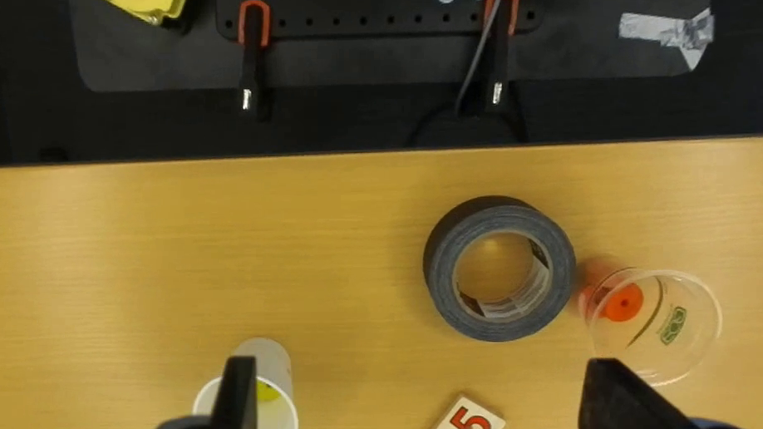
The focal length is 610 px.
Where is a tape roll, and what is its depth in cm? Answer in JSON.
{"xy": [505, 319], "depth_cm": 52.7}
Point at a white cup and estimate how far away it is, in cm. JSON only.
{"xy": [273, 357], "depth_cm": 55.8}
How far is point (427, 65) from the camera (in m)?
0.587
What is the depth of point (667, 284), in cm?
55.3
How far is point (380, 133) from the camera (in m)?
1.477
